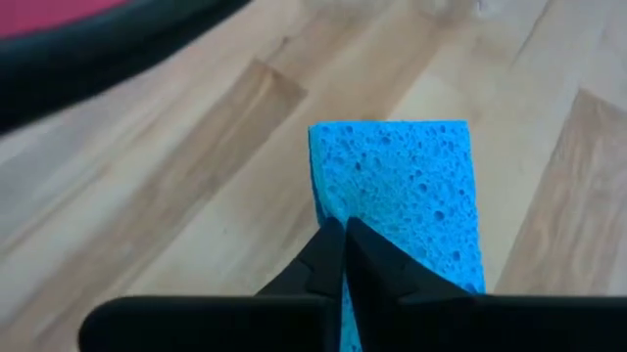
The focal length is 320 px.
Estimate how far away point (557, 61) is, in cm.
21.1
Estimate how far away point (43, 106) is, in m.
0.157
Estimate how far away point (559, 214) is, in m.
0.163
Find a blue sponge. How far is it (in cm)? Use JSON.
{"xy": [393, 179], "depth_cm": 11.4}
